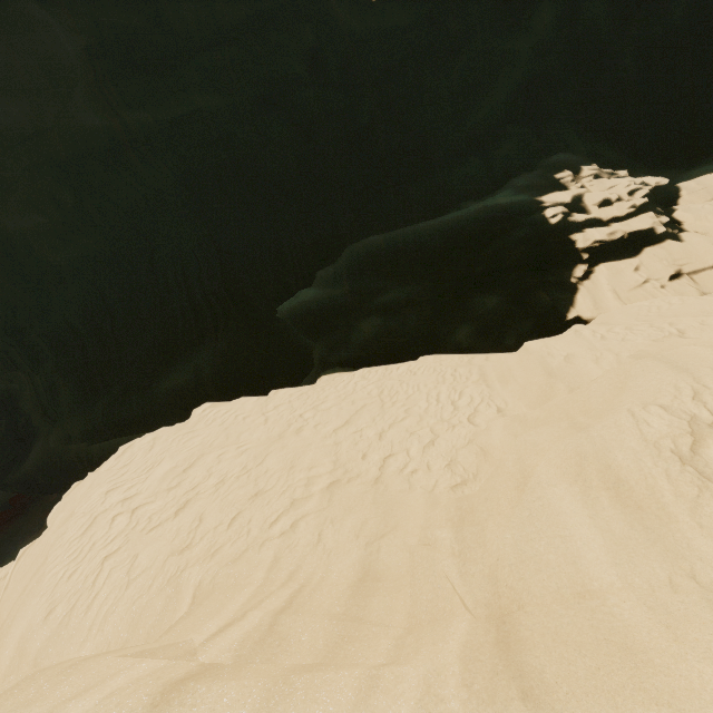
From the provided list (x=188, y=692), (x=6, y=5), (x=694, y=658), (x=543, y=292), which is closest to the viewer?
(x=694, y=658)

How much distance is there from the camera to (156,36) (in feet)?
59.6

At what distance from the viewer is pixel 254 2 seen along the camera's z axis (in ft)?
64.8

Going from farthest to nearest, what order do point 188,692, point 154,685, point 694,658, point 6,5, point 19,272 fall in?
point 19,272
point 6,5
point 154,685
point 188,692
point 694,658

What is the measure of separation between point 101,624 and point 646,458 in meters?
7.14

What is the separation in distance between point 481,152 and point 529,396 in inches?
759

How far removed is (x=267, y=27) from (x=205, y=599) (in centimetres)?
2630

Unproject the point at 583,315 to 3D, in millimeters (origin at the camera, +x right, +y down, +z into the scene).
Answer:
(9057, -1624, 14242)

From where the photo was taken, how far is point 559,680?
1973 mm

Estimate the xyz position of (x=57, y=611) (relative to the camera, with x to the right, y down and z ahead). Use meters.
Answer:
(-4.67, 3.97, 5.56)

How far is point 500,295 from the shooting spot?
16.6m

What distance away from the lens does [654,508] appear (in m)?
2.80

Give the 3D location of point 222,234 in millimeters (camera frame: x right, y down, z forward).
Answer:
(-8337, -7576, 22141)

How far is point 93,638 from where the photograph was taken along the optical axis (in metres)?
5.00

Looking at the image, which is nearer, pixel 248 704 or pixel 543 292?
pixel 248 704

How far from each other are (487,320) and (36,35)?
1032 inches

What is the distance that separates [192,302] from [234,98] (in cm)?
1185

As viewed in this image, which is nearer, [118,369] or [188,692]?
[188,692]

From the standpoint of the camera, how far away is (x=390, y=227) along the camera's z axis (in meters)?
20.4

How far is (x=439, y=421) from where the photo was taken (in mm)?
8219

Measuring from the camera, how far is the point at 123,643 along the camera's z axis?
4801 mm

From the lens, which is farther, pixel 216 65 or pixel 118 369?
pixel 118 369

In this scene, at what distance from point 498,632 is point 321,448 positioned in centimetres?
595
